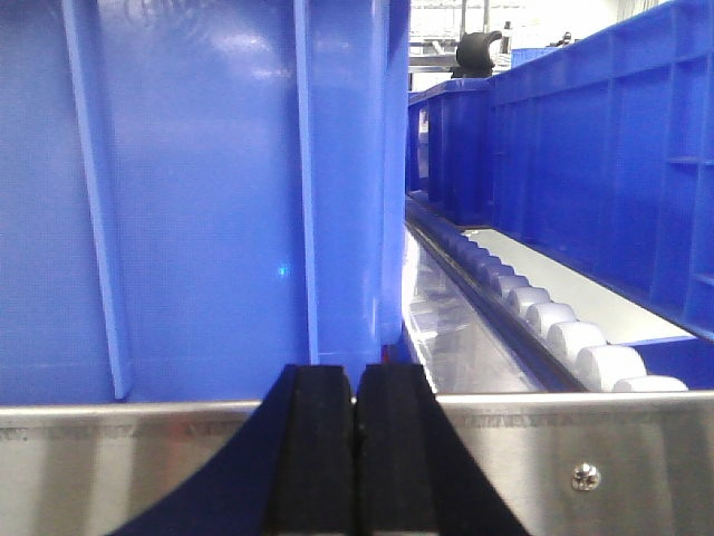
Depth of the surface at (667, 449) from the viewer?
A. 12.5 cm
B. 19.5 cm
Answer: B
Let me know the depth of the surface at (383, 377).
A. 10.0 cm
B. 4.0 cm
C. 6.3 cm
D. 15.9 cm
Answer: A
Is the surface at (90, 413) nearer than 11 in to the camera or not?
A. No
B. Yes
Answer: B
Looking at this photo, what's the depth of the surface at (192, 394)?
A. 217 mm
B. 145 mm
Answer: A
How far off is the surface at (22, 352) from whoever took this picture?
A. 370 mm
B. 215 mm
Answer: B
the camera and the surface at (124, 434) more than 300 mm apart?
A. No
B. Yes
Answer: A
